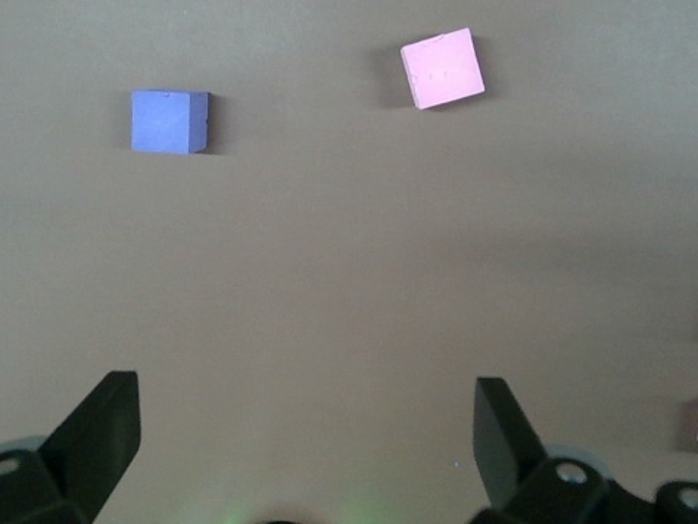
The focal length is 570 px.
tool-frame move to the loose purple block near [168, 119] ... Left by 0.160 metres; up by 0.097 metres; forward by 0.401 metres
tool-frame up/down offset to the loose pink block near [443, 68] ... Up by 0.143 metres
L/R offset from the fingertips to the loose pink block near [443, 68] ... Right by 0.102 metres
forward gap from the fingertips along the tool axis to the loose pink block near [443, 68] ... 0.373 metres
